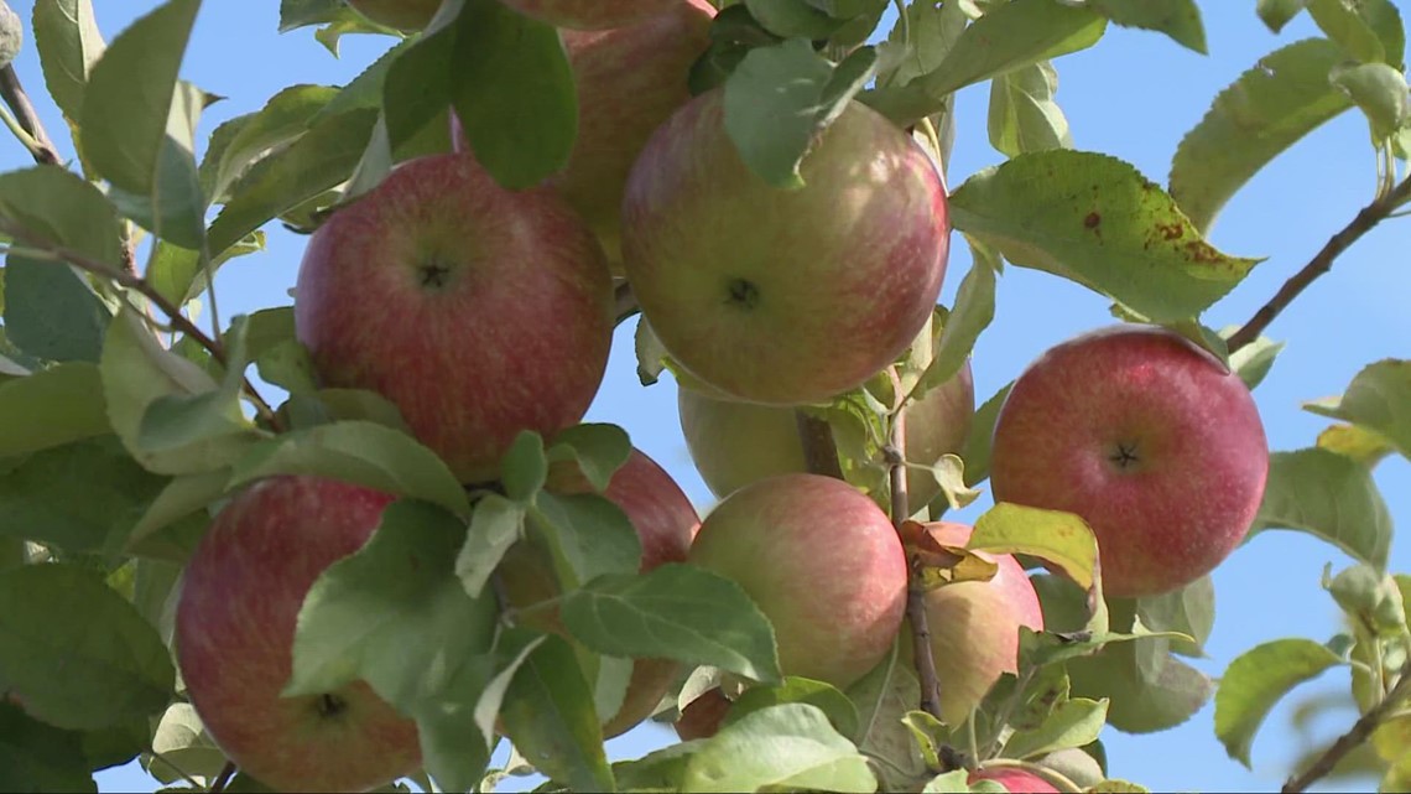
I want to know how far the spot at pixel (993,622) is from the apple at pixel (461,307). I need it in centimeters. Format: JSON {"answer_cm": 16.9}
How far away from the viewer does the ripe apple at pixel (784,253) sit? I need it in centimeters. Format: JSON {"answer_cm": 55.4}
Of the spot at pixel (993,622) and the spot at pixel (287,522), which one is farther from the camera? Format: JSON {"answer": "spot at pixel (993,622)"}
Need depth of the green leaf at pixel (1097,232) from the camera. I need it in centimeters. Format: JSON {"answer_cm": 58.8}
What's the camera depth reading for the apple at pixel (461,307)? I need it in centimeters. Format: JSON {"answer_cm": 56.1}
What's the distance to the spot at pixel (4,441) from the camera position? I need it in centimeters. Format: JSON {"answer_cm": 55.0}
